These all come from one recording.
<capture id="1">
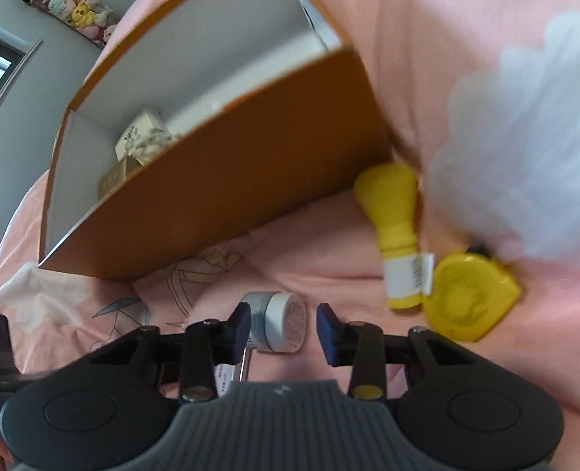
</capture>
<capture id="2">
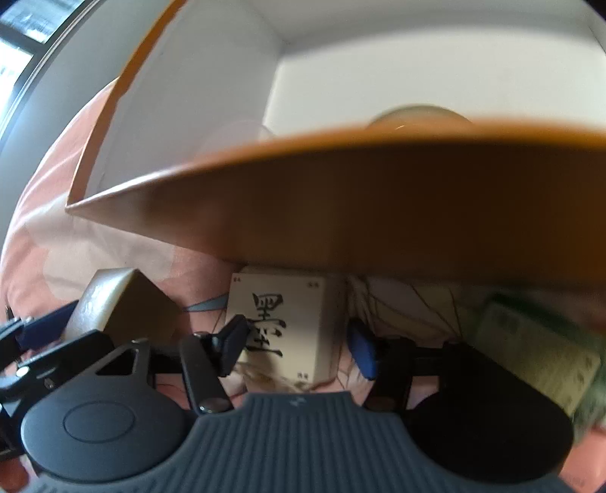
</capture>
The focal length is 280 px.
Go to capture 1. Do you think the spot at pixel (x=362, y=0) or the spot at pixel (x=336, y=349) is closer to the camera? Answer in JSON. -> {"result": "spot at pixel (x=336, y=349)"}
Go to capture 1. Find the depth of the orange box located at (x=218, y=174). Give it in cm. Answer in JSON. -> {"result_cm": 14.7}
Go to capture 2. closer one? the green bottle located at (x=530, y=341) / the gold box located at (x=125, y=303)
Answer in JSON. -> {"result": "green bottle"}
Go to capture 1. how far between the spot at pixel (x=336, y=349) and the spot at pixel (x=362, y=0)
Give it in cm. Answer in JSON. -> {"result_cm": 22.2}
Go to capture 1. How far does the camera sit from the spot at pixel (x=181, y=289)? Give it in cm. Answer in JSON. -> {"result_cm": 23.9}
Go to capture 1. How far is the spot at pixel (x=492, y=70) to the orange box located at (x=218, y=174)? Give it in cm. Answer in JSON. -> {"result_cm": 14.4}
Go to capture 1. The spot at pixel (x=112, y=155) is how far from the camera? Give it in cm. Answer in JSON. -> {"result_cm": 30.7}
